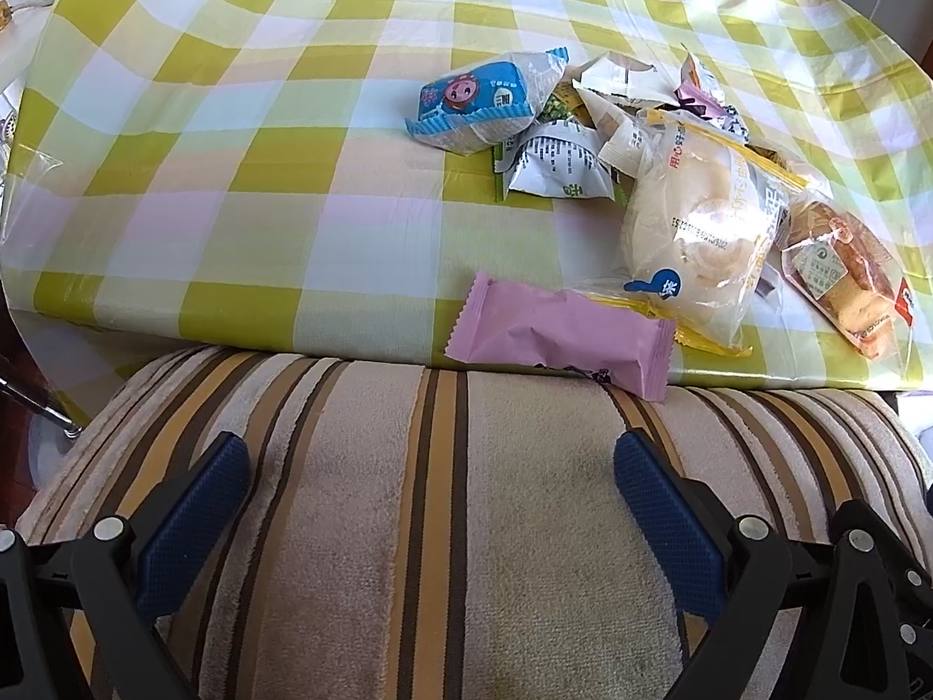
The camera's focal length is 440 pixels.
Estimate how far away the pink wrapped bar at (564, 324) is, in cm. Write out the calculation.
Physical span ~ 3.1 cm
Edge pixels: (555, 369), (572, 290)
Apparent span = sqrt((572 - 555)**2 + (369 - 290)**2) = 81 px
Depth = focal length * physical span / apparent span = 440 * 3.1 / 81 = 16.8 cm
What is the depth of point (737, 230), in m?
0.143
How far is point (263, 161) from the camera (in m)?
0.225
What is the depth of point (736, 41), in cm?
36.6
